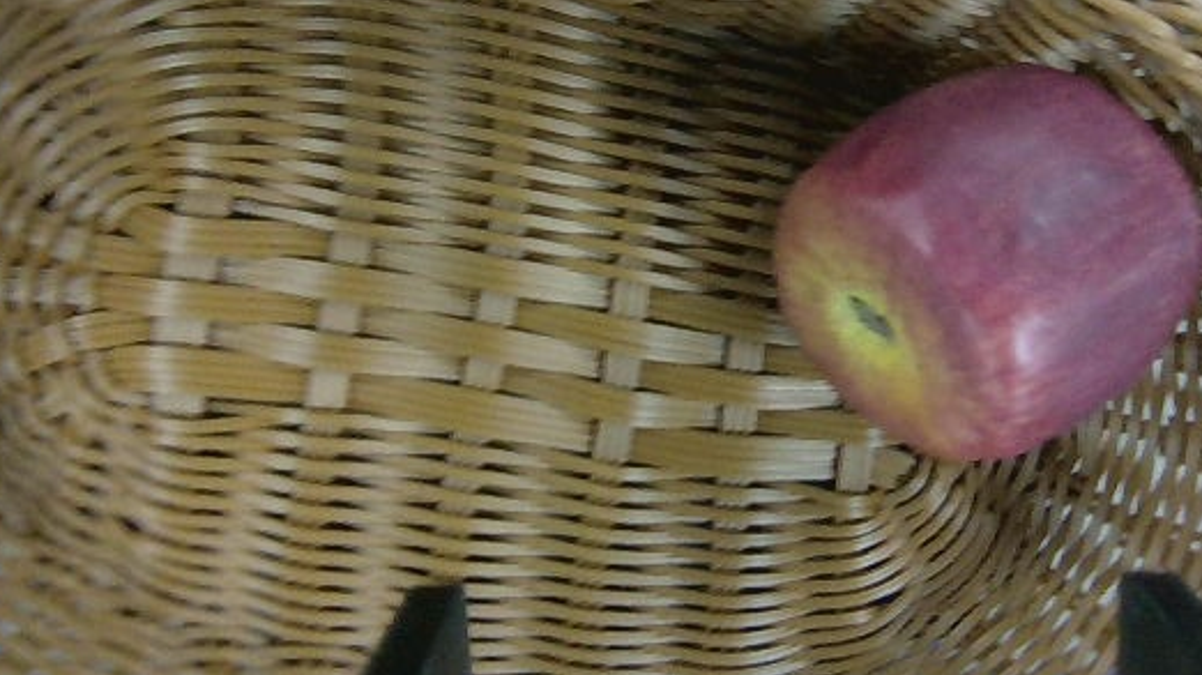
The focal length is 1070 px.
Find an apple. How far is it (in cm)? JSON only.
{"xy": [991, 256], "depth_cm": 20.2}
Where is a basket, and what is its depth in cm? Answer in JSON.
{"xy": [417, 38], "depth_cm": 24.4}
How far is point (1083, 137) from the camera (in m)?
0.208
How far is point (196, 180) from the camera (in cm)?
23.9
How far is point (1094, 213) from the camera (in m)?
0.202
